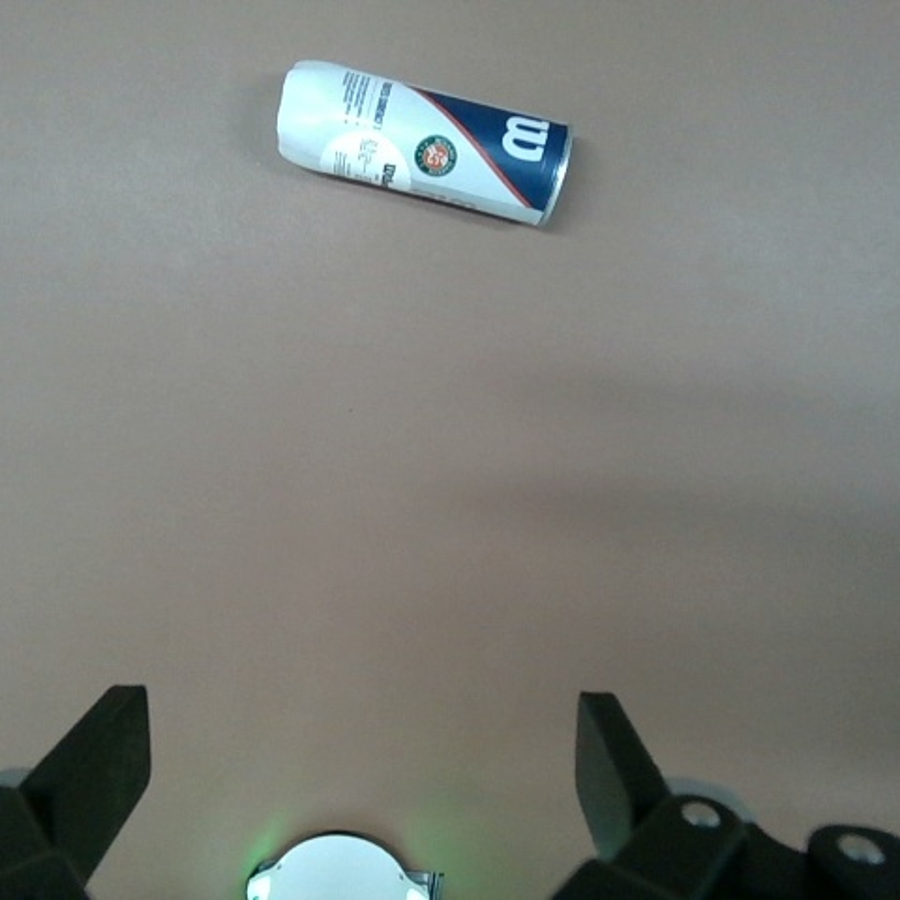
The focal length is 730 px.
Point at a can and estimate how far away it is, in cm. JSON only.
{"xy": [349, 122], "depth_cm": 51.7}
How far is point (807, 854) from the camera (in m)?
0.149
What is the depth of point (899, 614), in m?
0.683
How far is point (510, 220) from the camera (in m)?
0.598
